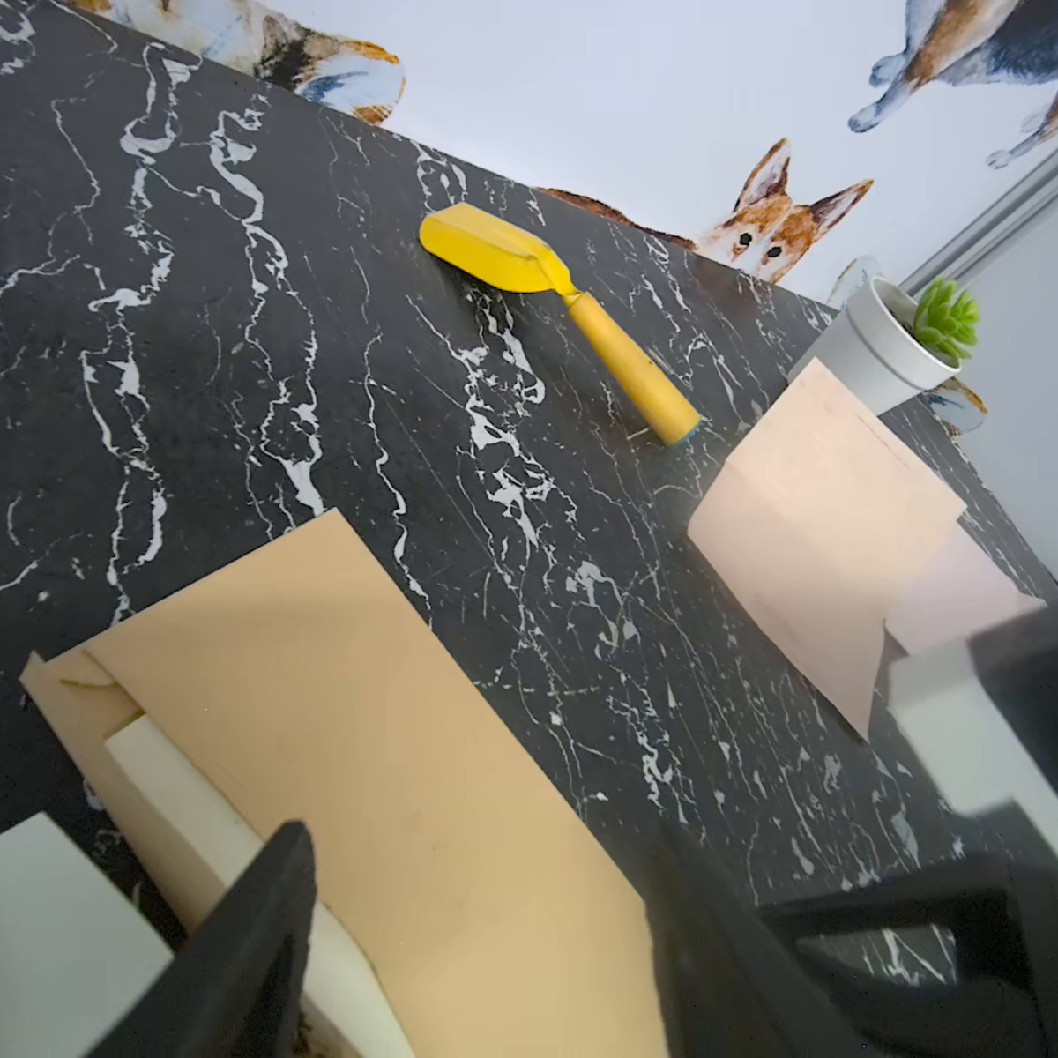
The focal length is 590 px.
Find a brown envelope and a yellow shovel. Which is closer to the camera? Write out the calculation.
Brown envelope: pixel (293, 674), depth ≈ 19.2 cm
Yellow shovel: pixel (475, 240), depth ≈ 34.1 cm
Compare the depths: 19.2 < 34.1
Closer to the camera: brown envelope
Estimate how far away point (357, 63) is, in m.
0.39
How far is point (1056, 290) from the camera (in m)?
0.60
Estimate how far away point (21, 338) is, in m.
0.21
